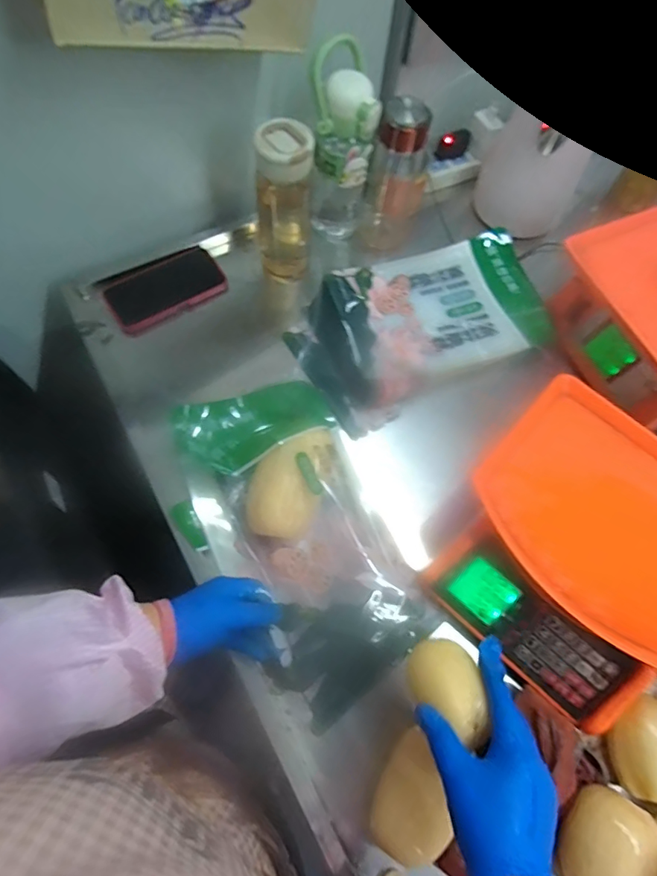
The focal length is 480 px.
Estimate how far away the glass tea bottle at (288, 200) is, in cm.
66.5
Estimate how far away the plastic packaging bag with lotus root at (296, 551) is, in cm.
53.7
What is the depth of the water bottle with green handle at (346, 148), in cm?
68.4
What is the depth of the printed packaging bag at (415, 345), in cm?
69.8
